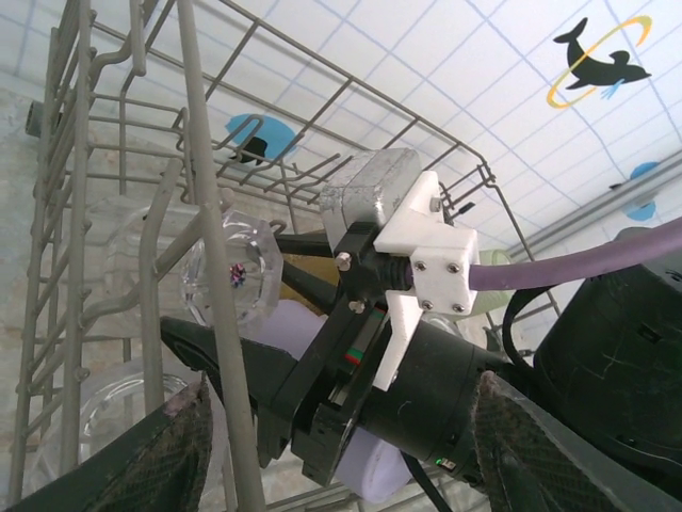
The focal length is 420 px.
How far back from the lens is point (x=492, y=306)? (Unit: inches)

Around 17.7 inches.

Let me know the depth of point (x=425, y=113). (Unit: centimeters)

That's 52.2 centimeters.

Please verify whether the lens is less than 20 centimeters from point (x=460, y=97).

No

